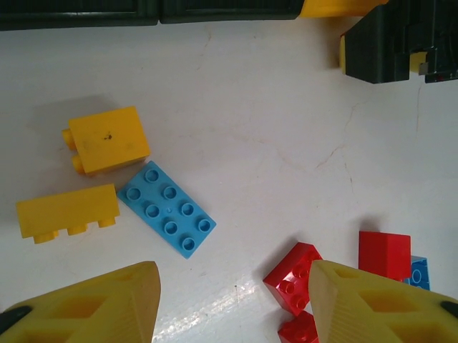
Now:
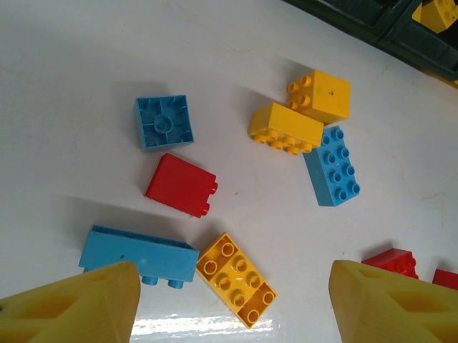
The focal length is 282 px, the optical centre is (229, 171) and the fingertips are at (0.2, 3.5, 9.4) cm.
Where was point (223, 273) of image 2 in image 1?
out of view
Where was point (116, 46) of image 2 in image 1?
out of view
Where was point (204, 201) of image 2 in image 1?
out of view
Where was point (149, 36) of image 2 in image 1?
out of view
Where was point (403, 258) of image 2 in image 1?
[305, 258]
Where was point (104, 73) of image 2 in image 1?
out of view
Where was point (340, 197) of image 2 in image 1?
[185, 249]
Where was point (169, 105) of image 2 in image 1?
out of view
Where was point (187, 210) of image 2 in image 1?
out of view
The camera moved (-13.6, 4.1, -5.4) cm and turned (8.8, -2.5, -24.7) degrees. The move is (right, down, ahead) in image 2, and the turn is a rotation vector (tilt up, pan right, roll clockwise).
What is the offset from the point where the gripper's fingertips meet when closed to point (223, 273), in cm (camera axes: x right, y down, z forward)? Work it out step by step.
Same point in image 1: out of view, so can't triangulate
Estimated depth ≈ 19.0 cm
Right of the camera = (x - centre x) * depth / focal length = (223 - 229) * 19.0 / 282 = -0.4 cm
Down from the camera = (y - centre y) * depth / focal length = (273 - 171) * 19.0 / 282 = 6.9 cm
Offset = (right, down, depth) - fingertips = (-0.4, 6.9, 19.0) - (0.2, 3.5, 9.4) = (-0.6, 3.4, 9.6) cm
Between the fingers? no
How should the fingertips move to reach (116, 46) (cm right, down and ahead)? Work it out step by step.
Same point in image 1: out of view, so can't triangulate
Estimated depth ≈ 19.1 cm
Right of the camera = (x - centre x) * depth / focal length = (116 - 229) * 19.1 / 282 = -7.7 cm
Down from the camera = (y - centre y) * depth / focal length = (46 - 171) * 19.1 / 282 = -8.5 cm
Offset = (right, down, depth) - fingertips = (-7.7, -8.5, 19.1) - (0.2, 3.5, 9.4) = (-7.9, -12.0, 9.7) cm
Between the fingers? no
